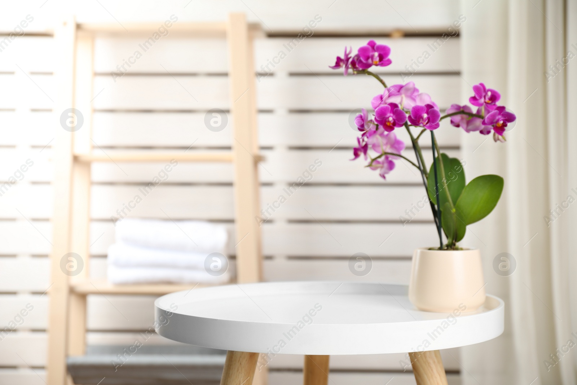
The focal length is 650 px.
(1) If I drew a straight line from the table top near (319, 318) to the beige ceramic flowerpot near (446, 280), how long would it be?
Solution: Around 20.5 centimetres, point to point.
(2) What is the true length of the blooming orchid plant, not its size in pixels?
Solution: 33.9 centimetres end to end.
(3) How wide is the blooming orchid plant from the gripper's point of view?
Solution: 22.1 centimetres wide.
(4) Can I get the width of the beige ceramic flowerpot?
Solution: Close to 11.4 centimetres.
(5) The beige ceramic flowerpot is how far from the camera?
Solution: The beige ceramic flowerpot sits about 99.7 centimetres away.
